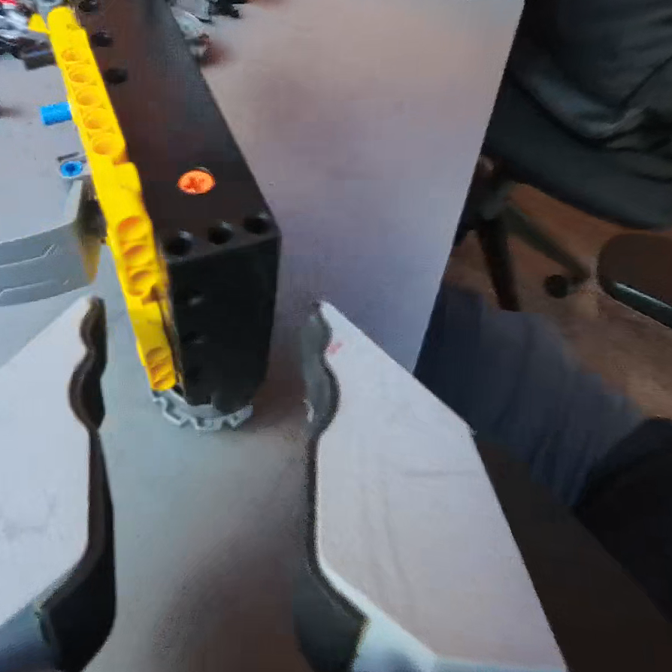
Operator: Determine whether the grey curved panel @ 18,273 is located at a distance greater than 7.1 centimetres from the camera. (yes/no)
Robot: yes
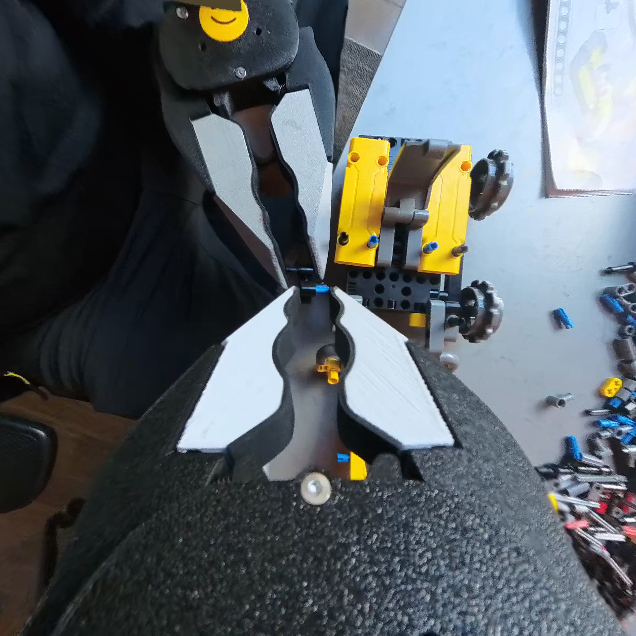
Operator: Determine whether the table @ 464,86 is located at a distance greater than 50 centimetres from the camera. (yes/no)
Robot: no
